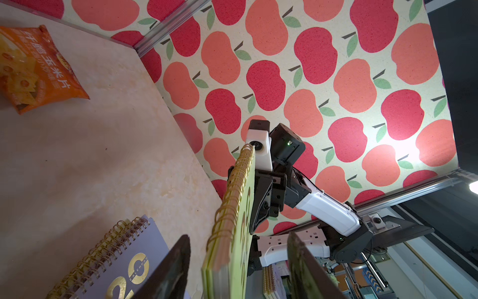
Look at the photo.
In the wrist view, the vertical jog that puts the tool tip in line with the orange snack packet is 2 in up.
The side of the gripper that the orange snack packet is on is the left.
